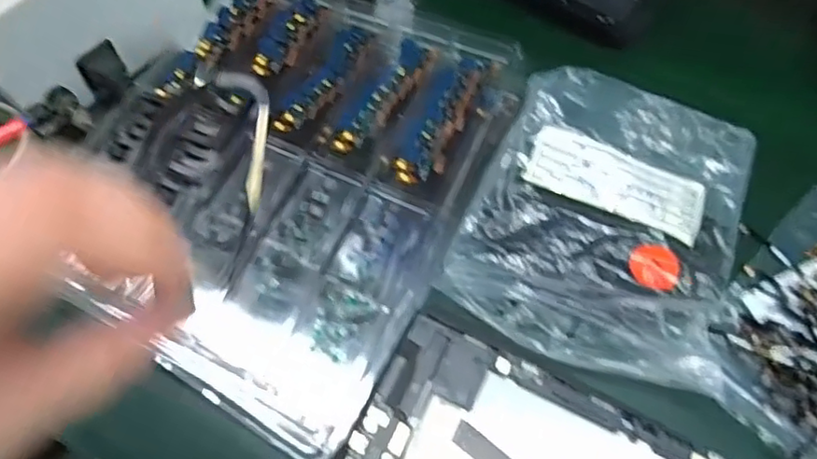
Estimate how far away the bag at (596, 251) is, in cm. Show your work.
Opposite edges: (443, 265), (720, 372)
Real size ≈ 17.3 cm
Apparent size = √((720 - 443)² + (372 - 265)²) = 297 px
Focal length ≈ 610 px
Depth = focal length · real size / apparent size = 610 · 17.3 / 297 = 35.5 cm
